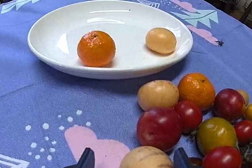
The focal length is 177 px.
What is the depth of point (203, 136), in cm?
14.7
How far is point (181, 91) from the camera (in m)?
0.183
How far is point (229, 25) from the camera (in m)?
0.388
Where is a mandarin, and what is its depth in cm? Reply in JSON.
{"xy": [95, 48], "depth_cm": 18.7}
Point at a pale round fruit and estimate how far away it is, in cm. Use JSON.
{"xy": [161, 40], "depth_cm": 23.1}
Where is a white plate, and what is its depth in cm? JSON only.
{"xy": [119, 18], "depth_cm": 32.3}
